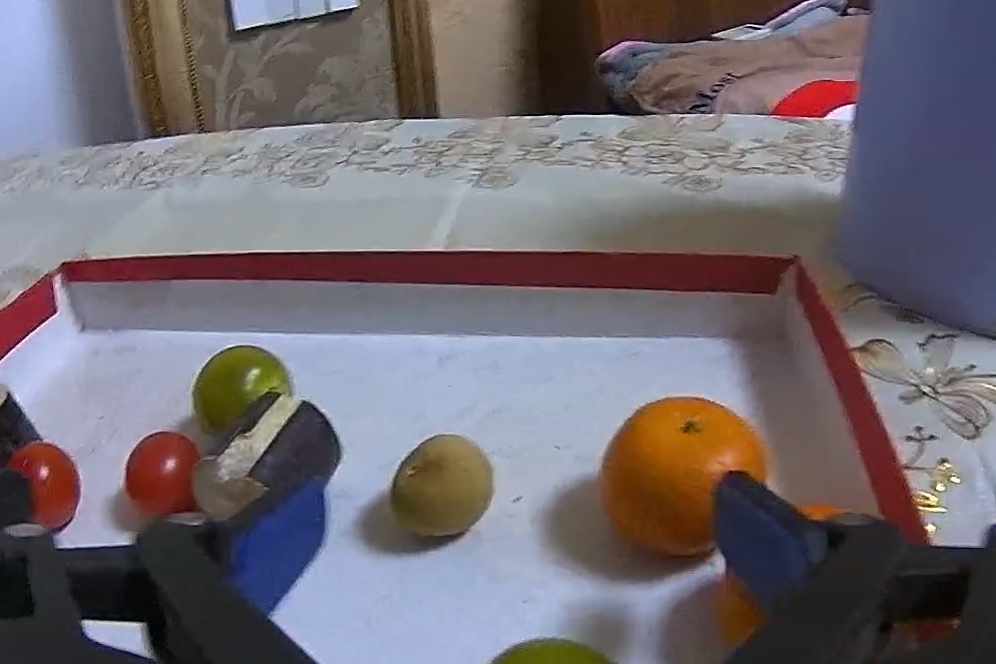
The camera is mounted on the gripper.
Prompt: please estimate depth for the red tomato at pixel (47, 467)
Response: Approx. 19.7 centimeters.

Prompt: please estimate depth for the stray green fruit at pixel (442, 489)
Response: Approx. 19.2 centimeters.

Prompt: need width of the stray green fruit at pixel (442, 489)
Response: Approx. 3.0 centimeters.

